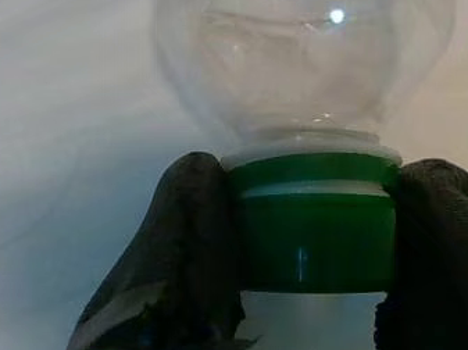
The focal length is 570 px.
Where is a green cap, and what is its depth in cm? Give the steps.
Location: (313, 221)
Edges: (238, 222), (395, 222)
Span in pixels = 395 − 238 = 157 px
Actual span ≈ 2.3 cm
Depth = focal length × actual span / span in pixels = 570 × 2.3 / 157 = 8.4 cm
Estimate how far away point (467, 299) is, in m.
0.065
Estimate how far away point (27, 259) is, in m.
0.108
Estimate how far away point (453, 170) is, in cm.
8.9
